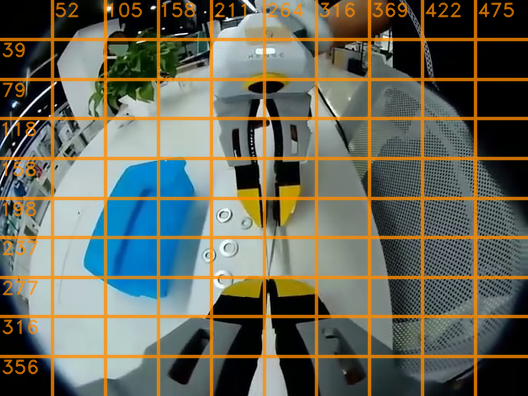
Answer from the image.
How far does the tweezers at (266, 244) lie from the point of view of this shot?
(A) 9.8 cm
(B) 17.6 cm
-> (B) 17.6 cm
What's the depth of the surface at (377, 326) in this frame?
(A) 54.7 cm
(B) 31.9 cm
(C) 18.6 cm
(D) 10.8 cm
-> (D) 10.8 cm
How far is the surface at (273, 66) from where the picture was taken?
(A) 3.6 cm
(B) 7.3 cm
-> (B) 7.3 cm
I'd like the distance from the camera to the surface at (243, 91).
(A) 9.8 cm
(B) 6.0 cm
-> (A) 9.8 cm
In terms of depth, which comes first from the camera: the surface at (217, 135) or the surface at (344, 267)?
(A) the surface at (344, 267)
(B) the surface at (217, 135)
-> (A) the surface at (344, 267)
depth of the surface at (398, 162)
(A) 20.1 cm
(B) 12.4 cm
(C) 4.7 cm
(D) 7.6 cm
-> (A) 20.1 cm
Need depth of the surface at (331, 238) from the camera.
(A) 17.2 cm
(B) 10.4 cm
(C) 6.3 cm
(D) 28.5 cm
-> (A) 17.2 cm
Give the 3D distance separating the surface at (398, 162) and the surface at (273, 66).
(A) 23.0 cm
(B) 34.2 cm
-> (A) 23.0 cm
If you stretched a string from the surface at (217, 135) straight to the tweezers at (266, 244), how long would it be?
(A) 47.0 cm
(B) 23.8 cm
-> (B) 23.8 cm
